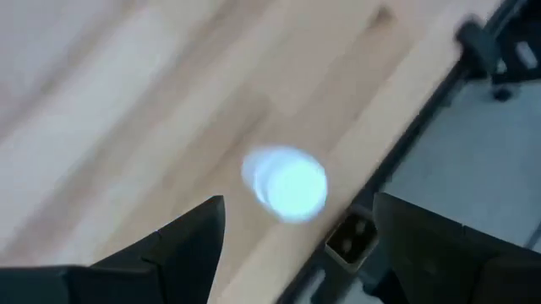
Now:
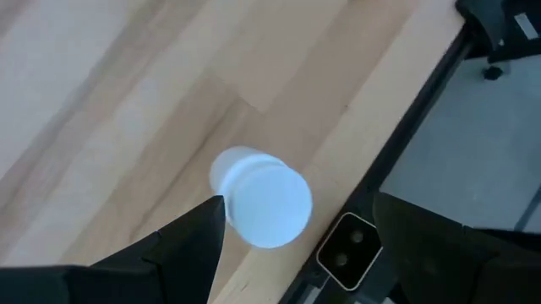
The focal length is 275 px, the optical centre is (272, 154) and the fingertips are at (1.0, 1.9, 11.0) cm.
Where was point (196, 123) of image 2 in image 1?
[234, 123]
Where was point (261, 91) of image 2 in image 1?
[288, 99]
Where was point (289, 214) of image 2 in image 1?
[310, 194]
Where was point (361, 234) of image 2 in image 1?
[364, 224]
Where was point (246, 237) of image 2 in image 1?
[278, 210]
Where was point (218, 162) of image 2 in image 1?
[250, 156]
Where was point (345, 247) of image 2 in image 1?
[350, 234]
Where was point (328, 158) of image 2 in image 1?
[341, 157]
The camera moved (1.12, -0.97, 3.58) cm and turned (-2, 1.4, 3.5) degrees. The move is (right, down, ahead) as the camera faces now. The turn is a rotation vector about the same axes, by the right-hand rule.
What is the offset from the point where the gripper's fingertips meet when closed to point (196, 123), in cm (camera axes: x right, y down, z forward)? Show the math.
Match in image 1: (234, 123)
Lens distortion: small
With the camera's turn undone = (234, 123) rotated by (2, -1.4, -3.5) degrees = (225, 116)
Shift in x = 225 - 196 = 29 px
Pixels from centre = 225 - 272 = -47 px
Depth = (focal length × move right - pixels from centre × move ahead) / shift = (275 × 1.12 - (-47) × 3.58) / 29 = (308 - (-168.26)) / 29 = 476.26 / 29 = 16.4 cm
Right of the camera = (x - centre x) × depth / focal length = (196 - 272) × 16.4 / 275 = -4.5 cm
Down from the camera = (y - centre y) × depth / focal length = (123 - 154) × 16.4 / 275 = -1.8 cm
Offset = (right, down, depth) - fingertips = (-4.5, -1.8, 16.4) - (1.0, 1.9, 11.0) = (-5.5, -3.7, 5.4) cm
Is that point where the fingertips would close? no
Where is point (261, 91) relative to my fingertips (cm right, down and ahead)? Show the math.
Match in image 1: (288, 99)
Lens distortion: small
With the camera's turn undone = (288, 99) rotated by (2, -1.4, -3.5) degrees = (278, 88)
Shift in x = 278 - 261 = 17 px
Pixels from centre = 278 - 272 = 6 px
Depth = (focal length × move right - pixels from centre × move ahead) / shift = (275 × 1.12 - 6 × 3.58) / 17 = (308 - 21.48) / 17 = 286.52 / 17 = 16.9 cm
Right of the camera = (x - centre x) × depth / focal length = (261 - 272) × 16.9 / 275 = -0.7 cm
Down from the camera = (y - centre y) × depth / focal length = (91 - 154) × 16.9 / 275 = -3.9 cm
Offset = (right, down, depth) - fingertips = (-0.7, -3.9, 16.9) - (1.0, 1.9, 11.0) = (-1.7, -5.8, 5.9) cm
Is that point where the fingertips would close? no
